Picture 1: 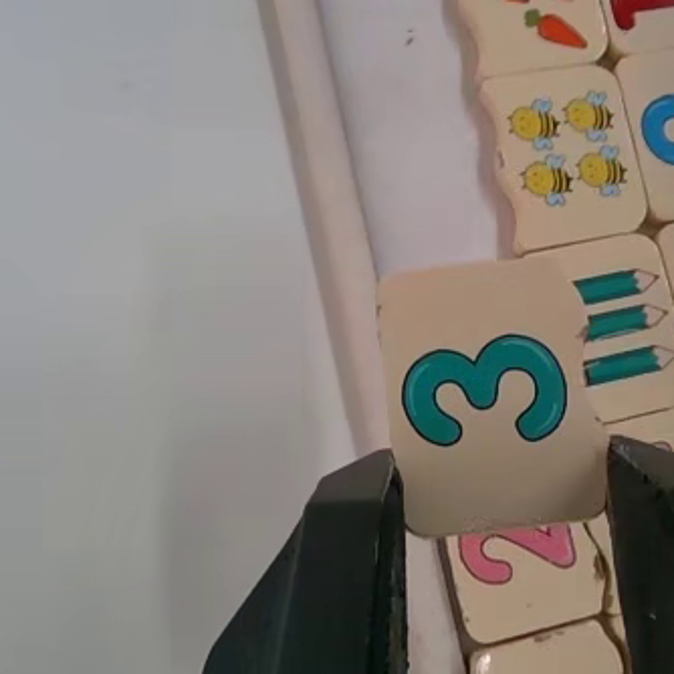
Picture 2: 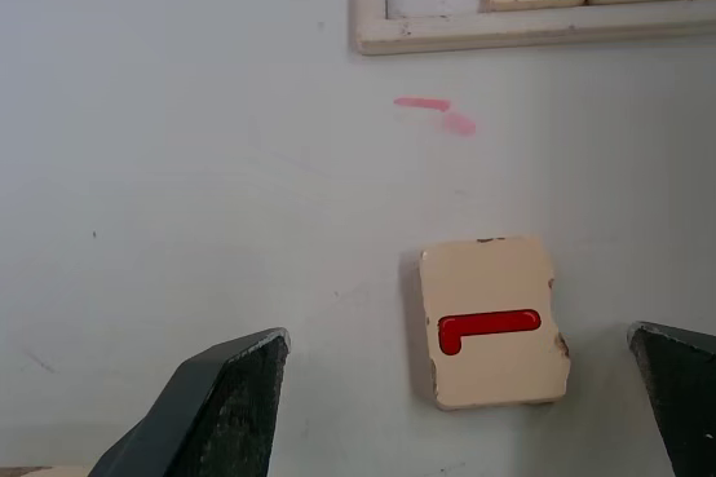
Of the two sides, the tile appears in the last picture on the right.
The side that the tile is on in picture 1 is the right.
